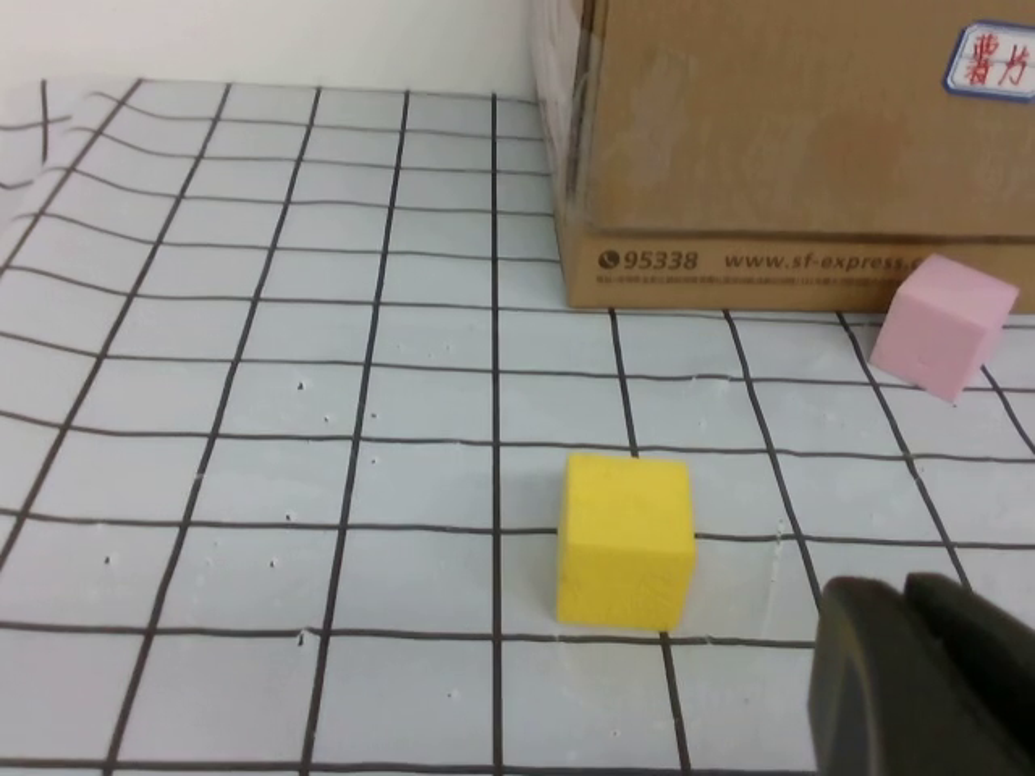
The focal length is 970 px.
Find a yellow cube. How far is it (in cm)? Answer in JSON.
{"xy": [626, 550], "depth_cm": 26.7}
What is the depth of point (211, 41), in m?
0.54
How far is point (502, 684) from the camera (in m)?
0.27
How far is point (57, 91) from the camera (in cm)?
54.0
